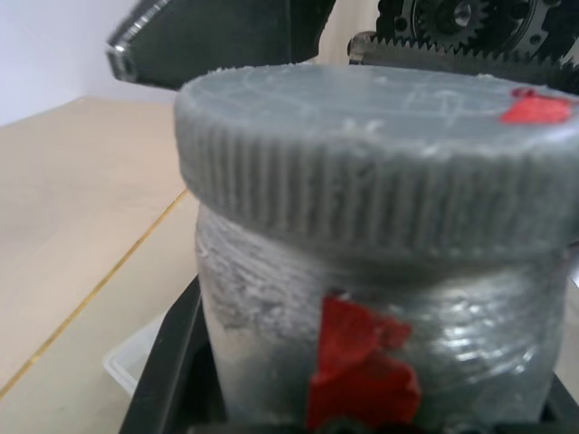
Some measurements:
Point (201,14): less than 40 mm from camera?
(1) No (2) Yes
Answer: 1
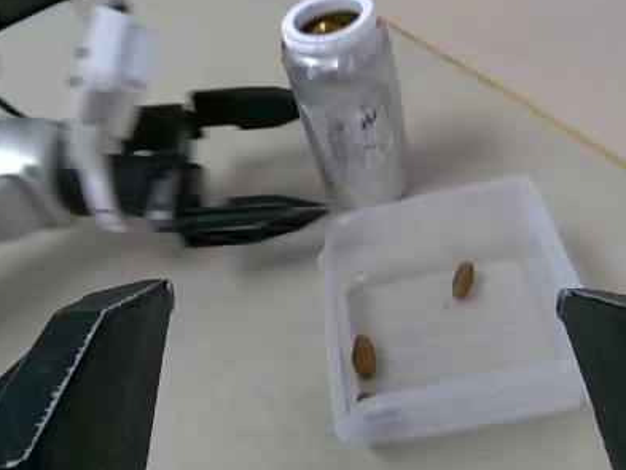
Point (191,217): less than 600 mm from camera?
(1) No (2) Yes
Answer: 2
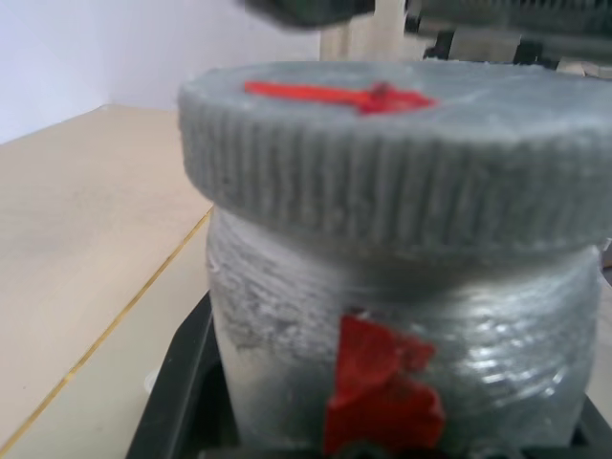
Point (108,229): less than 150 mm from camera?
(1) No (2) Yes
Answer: 1
